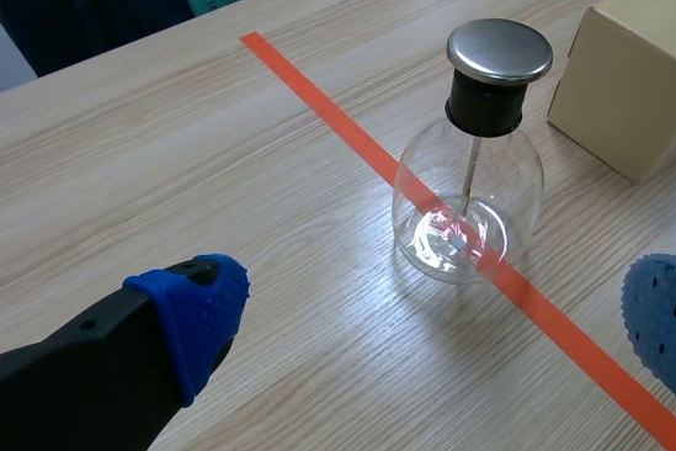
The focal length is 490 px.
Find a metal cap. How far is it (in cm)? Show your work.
Location: (494, 51)
Edges: (447, 52), (552, 52)
Size in pixels = 552 − 447 = 105 px
Real size ≈ 4.8 cm
Depth = focal length × real size ÷ size in pixels = 490 × 4.8 ÷ 105 = 22.4 cm
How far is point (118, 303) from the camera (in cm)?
8.0
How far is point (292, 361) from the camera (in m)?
0.301
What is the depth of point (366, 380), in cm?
29.4
